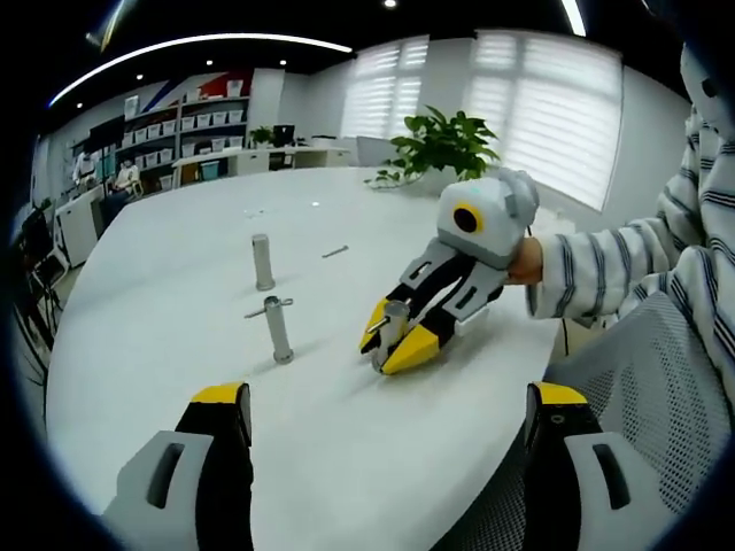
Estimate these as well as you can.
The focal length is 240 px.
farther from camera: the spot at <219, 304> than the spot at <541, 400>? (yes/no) yes
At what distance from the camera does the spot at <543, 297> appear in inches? about 8.6 inches
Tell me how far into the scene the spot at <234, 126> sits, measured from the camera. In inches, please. about 134.1 inches
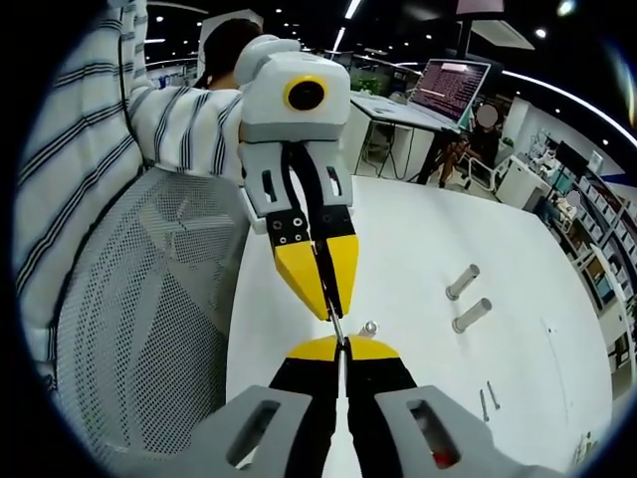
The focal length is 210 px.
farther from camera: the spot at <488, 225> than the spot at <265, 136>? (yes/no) yes
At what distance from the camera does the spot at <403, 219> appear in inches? about 15.9 inches
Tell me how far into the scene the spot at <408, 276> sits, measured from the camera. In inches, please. about 12.0 inches
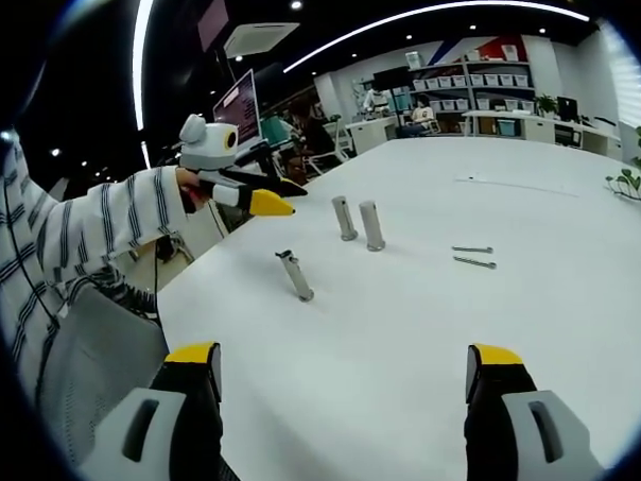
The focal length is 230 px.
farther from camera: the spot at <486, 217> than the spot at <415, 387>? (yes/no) yes
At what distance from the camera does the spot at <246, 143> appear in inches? about 25.4 inches
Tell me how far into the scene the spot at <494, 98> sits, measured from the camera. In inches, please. about 110.1 inches
